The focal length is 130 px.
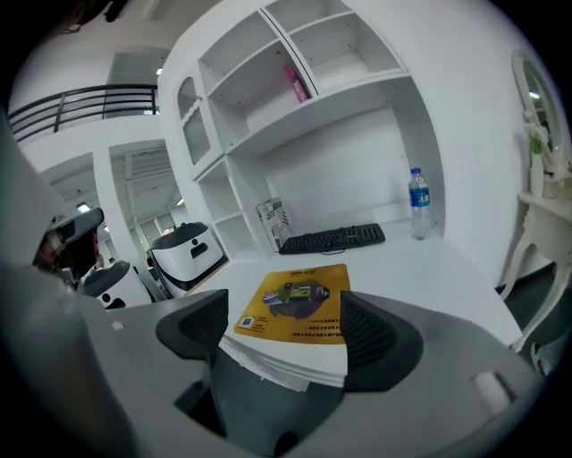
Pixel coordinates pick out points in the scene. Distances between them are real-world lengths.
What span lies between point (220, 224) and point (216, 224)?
0.89 inches

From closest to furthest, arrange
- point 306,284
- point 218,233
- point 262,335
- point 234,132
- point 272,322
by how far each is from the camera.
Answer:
point 262,335 → point 272,322 → point 306,284 → point 234,132 → point 218,233

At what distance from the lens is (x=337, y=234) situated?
0.574 m

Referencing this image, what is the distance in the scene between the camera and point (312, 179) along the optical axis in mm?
672

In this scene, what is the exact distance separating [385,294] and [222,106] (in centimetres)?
94.1

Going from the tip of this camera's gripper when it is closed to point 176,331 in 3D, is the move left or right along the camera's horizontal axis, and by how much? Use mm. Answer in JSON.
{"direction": "left", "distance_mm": 36}

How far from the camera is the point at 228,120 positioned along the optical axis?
0.522m

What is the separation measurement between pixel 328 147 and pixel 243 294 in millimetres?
720

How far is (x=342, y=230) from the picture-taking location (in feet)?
1.938

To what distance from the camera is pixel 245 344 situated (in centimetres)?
24.0

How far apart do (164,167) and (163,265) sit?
267.6cm

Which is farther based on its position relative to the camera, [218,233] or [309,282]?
[218,233]

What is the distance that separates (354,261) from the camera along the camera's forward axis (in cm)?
40.2

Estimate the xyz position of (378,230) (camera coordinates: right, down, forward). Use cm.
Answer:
(36.4, 1.5, 47.2)

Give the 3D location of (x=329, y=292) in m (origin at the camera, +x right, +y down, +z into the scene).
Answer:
(0.113, 0.173, 0.322)

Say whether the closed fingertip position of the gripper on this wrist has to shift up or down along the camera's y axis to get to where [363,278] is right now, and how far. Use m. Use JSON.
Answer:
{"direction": "down", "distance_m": 0.087}

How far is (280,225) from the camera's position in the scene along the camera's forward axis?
69.3cm

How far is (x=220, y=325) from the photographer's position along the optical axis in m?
0.071

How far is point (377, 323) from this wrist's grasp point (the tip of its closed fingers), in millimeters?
78

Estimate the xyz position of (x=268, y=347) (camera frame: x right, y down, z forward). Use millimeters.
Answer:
(-36, 250, 223)

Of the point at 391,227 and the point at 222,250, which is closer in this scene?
the point at 391,227

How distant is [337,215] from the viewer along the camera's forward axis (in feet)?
2.249

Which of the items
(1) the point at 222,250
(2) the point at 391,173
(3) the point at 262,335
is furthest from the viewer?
(1) the point at 222,250

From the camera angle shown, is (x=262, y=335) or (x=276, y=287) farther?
(x=276, y=287)

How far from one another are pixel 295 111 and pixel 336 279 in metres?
0.522

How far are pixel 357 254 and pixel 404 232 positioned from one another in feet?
0.735

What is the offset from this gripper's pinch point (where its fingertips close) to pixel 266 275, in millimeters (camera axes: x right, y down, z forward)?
(-67, 135, 397)
